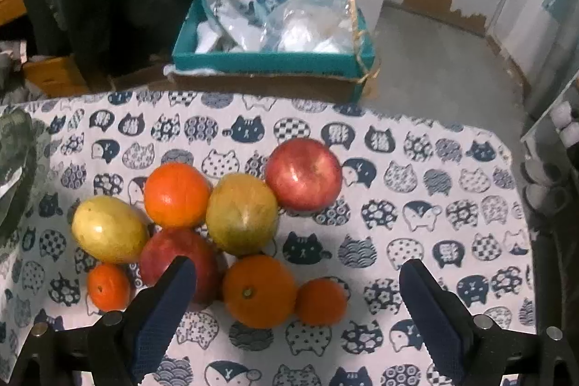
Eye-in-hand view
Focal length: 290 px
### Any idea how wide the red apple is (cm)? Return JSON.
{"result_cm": 7.1}

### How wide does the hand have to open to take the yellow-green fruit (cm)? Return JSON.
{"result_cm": 6.2}

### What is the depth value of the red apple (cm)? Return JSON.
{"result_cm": 24.7}

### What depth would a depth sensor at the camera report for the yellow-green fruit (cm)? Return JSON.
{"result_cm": 22.5}

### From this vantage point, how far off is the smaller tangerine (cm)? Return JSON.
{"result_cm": 22.2}

